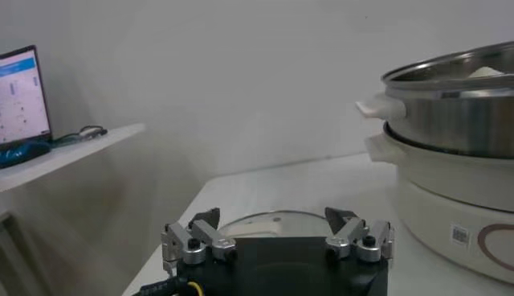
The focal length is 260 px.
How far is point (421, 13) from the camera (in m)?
0.578
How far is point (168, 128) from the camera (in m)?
0.760
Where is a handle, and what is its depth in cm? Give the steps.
Pixel: (386, 108)
Edge pixels: (356, 107), (405, 107)
Apparent span = 405 - 356 = 49 px
Physical span ≈ 6.3 cm
Distance = focal length * physical span / apparent span = 260 * 6.3 / 49 = 33.4 cm
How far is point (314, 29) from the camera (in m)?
0.622
